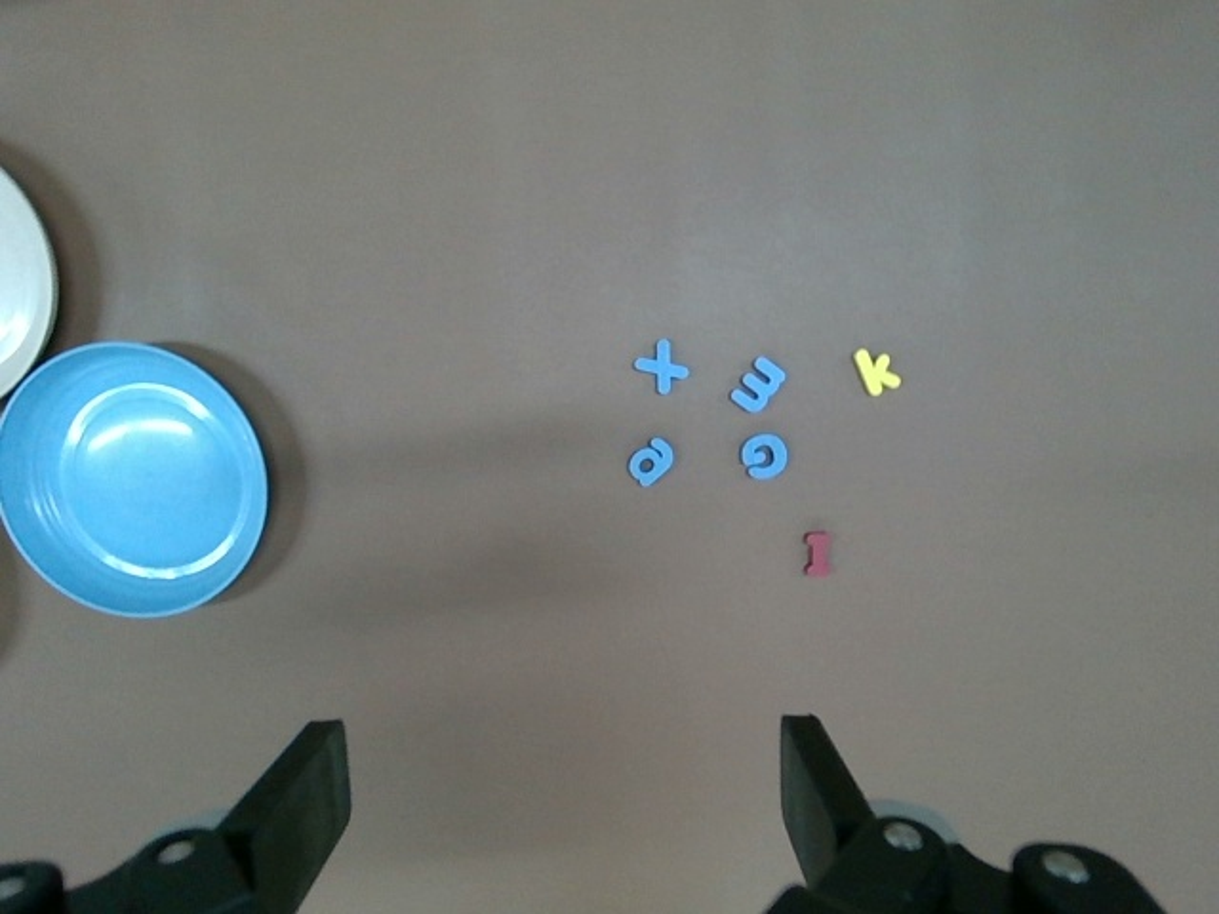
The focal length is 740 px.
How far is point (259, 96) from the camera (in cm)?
50.2
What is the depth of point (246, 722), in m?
0.570
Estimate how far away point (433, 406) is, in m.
0.529
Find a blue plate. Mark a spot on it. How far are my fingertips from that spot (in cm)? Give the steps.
Where the fingertips would meet: at (564, 728), depth ~ 16.4 cm
Blue plate: at (134, 467), depth ~ 53.8 cm
Forward = object depth - fingertip depth = 53.8 - 16.4 = 37.4 cm
Right of the fingertips ~ -34.2 cm
Down from the fingertips ~ -5.4 cm
Total distance = sqrt(forward**2 + right**2 + down**2) = sqrt(37.4**2 + (-34.2)**2 + (-5.4)**2) = 51.0 cm
